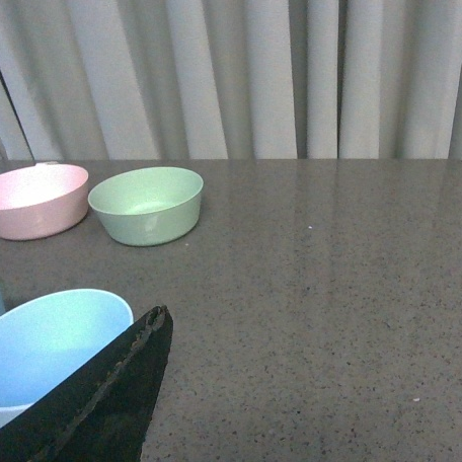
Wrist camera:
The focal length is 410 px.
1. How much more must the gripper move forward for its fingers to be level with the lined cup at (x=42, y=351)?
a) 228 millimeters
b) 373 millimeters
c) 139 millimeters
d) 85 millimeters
d
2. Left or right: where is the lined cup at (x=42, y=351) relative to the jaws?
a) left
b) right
a
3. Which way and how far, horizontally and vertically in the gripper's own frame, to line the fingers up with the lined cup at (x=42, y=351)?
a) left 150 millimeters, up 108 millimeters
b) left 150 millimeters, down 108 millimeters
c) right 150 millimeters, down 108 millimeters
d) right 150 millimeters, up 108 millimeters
b
